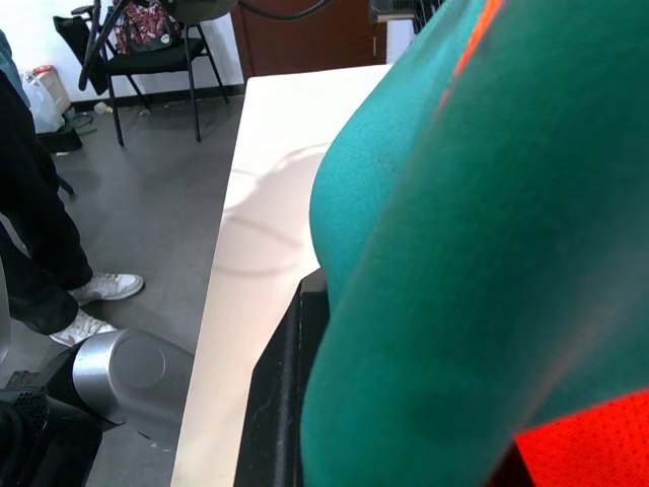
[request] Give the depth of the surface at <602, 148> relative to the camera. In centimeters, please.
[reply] 4.9 centimeters
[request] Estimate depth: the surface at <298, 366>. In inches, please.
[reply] 2.7 inches
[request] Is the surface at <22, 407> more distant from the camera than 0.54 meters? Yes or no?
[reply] No
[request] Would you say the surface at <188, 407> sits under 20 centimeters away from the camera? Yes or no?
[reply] No
